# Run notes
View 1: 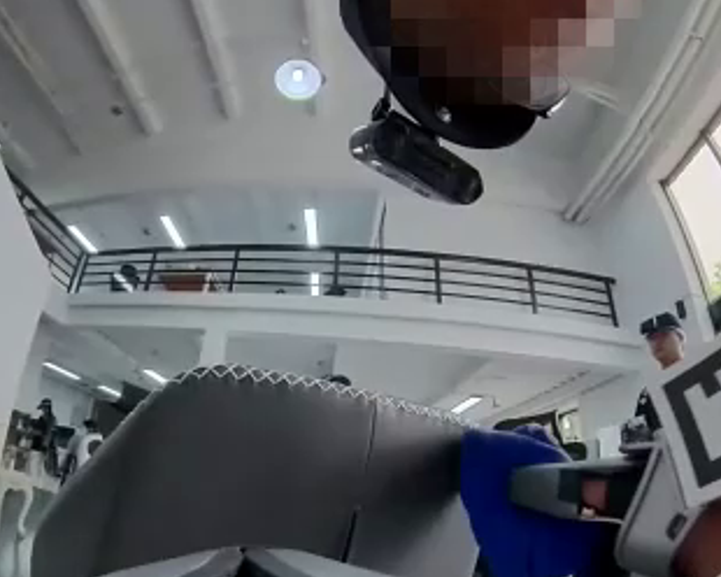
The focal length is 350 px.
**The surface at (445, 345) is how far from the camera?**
4.24m

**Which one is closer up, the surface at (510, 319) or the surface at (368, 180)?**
the surface at (510, 319)

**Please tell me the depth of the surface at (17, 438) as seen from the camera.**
3.51m

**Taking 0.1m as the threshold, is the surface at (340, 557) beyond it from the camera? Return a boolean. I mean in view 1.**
true

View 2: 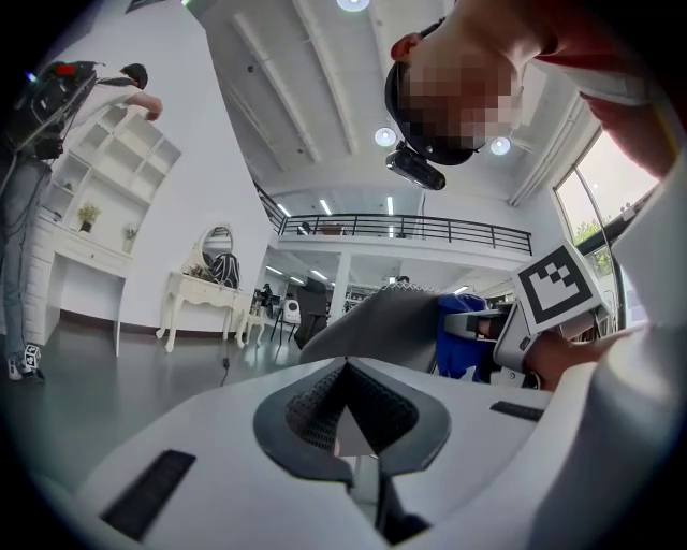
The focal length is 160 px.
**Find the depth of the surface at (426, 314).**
0.24m

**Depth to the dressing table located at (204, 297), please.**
1.44m

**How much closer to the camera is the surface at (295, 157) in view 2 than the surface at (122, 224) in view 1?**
1.04m

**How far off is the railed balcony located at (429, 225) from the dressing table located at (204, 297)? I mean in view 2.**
5.02m

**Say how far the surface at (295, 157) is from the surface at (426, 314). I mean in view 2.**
7.55m

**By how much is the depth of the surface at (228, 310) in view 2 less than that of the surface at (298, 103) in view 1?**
3.70m

